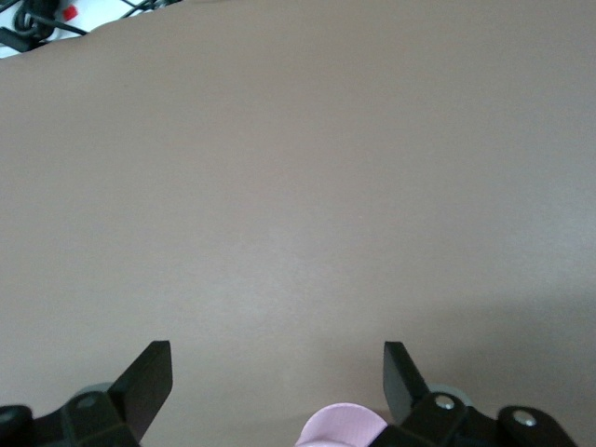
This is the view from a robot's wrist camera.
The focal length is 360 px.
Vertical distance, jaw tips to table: 5.9 inches
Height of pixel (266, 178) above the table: 0.0 inches
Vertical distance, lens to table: 12.4 inches
